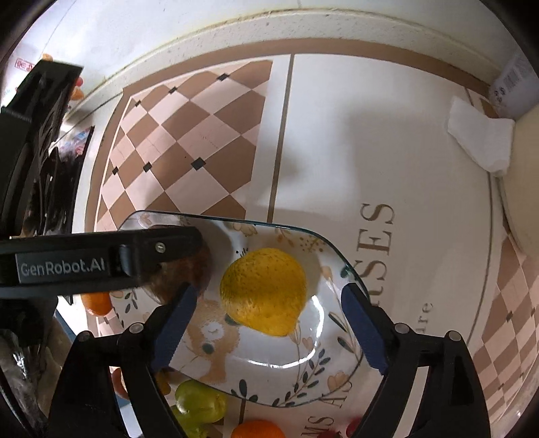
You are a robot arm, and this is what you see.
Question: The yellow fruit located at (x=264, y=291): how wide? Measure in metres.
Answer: 0.053 m

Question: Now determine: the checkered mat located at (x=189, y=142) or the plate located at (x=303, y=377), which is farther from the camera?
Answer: the checkered mat

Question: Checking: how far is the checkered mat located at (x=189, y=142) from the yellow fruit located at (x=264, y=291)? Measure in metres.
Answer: 0.183 m

